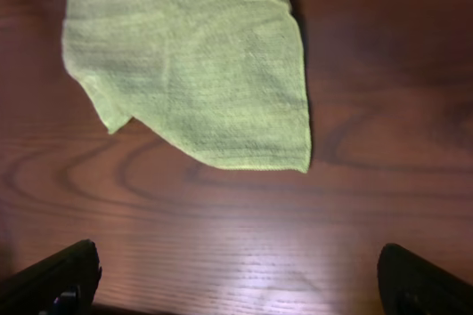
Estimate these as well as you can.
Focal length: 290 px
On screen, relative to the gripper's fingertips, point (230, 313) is lower.
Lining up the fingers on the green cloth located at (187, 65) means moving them 0.05m left and 0.03m up.
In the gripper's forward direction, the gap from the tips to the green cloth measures 0.25m.
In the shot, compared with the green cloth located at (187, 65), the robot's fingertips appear lower.
